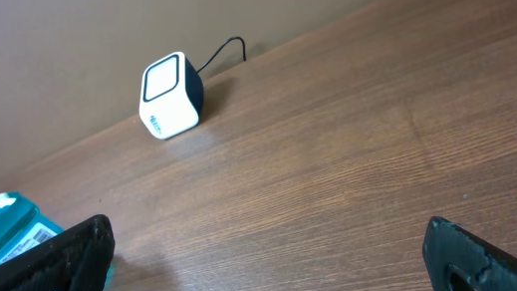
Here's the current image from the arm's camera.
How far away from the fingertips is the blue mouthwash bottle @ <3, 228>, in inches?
12.3 in in a straight line.
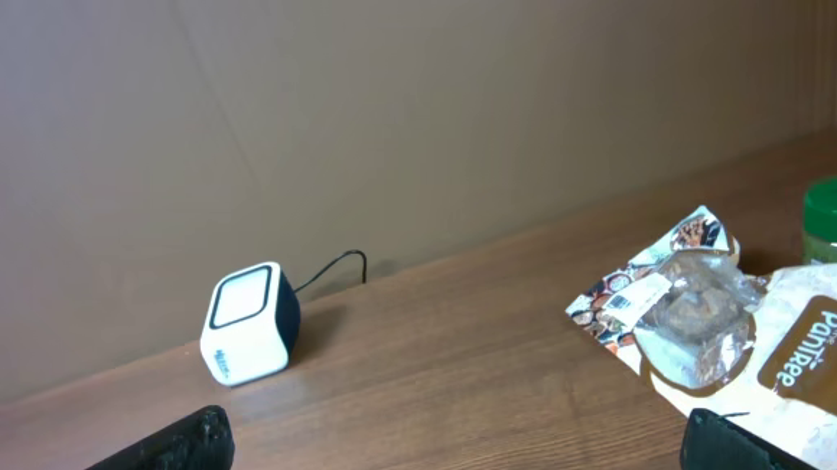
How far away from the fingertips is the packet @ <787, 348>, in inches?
10.8 in in a straight line.
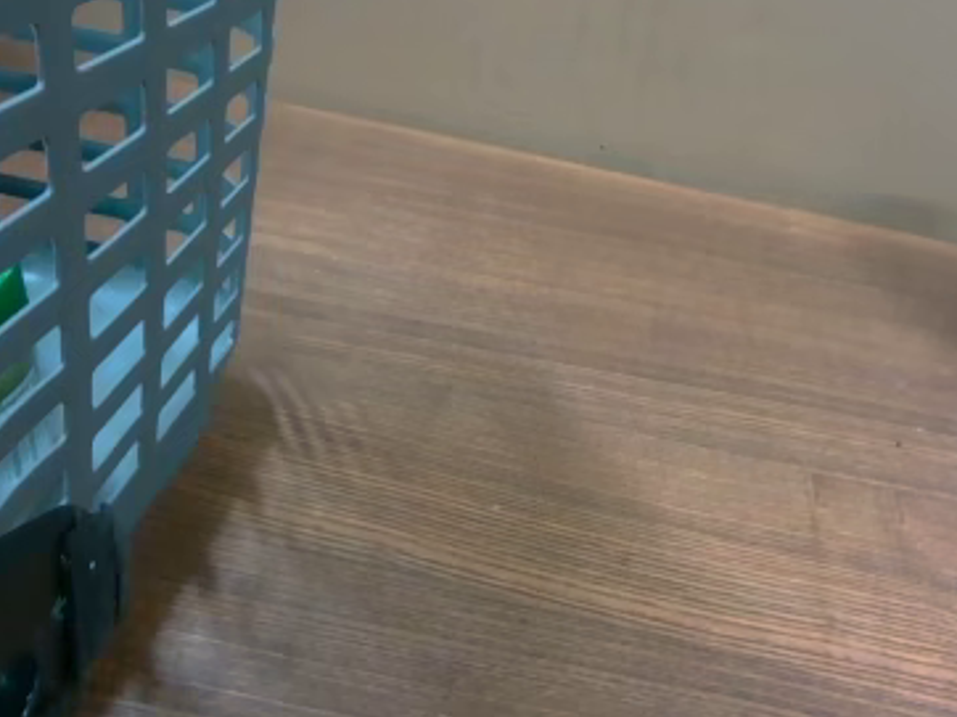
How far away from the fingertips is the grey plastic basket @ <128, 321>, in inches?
6.4 in in a straight line.
